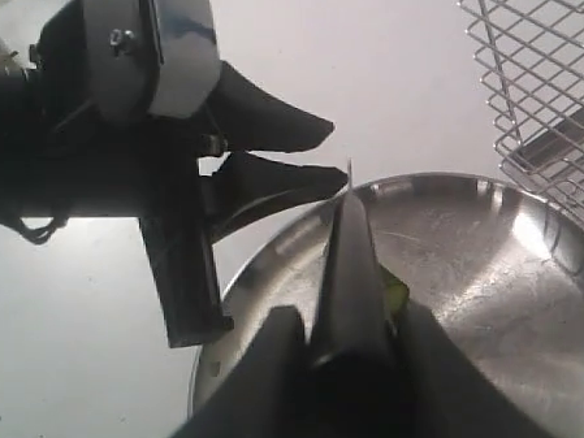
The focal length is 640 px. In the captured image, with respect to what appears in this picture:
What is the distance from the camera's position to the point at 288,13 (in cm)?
69.1

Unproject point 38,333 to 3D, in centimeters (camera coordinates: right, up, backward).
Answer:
(-19.3, -8.7, -51.4)

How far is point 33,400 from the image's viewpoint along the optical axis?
473mm

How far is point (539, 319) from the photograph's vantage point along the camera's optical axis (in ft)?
1.180

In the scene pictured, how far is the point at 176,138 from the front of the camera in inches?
10.22

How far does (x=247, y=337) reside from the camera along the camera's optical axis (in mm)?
428

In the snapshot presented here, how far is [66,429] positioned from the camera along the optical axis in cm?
44.5

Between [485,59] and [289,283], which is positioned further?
[485,59]

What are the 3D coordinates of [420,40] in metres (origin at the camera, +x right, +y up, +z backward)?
(0.118, 0.163, -0.575)

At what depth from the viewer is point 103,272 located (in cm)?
53.2

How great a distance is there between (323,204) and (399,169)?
6.8 centimetres

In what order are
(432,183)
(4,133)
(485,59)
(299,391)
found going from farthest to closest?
(485,59)
(432,183)
(4,133)
(299,391)

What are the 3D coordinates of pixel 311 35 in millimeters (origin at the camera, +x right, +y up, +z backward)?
(20, 187, -645)

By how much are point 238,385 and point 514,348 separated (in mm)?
300

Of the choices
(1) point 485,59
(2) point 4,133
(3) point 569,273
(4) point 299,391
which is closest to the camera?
(4) point 299,391

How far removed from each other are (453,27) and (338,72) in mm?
111

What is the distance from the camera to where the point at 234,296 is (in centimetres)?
44.1

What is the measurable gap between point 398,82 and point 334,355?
0.475 m

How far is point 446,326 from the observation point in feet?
1.245

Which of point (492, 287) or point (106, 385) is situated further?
point (106, 385)

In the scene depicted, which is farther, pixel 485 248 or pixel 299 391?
pixel 485 248

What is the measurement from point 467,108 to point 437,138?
0.037 metres

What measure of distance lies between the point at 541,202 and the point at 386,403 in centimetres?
32.0
